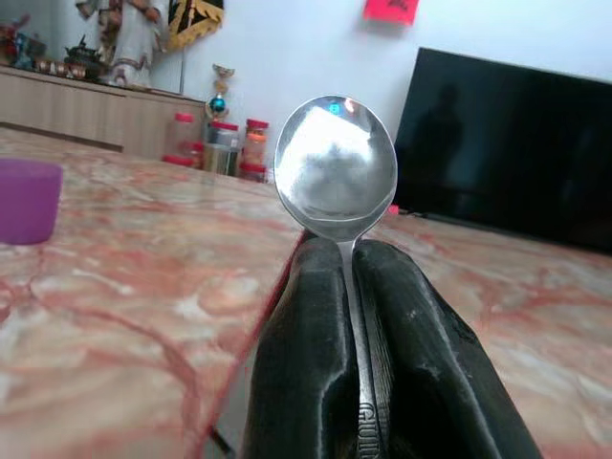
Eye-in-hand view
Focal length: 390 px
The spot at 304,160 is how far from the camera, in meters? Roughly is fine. 0.12 m
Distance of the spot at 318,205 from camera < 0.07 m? Nope
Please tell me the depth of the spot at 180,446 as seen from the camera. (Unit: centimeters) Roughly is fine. 21 cm
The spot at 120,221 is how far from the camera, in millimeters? 532 mm
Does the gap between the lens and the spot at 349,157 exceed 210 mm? Nope
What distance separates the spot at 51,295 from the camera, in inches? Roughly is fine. 13 in
